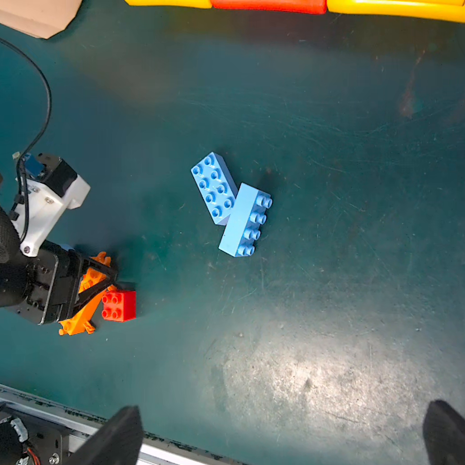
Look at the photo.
If the light blue brick near (247, 218) were pushed toward the left edge of the photo, would it get horizontally farther from the small red lego near (118, 300)?
Answer:
no
On which side should I place a label so it stays clear of the small red lego near (118, 300), right or left?
Answer:
right
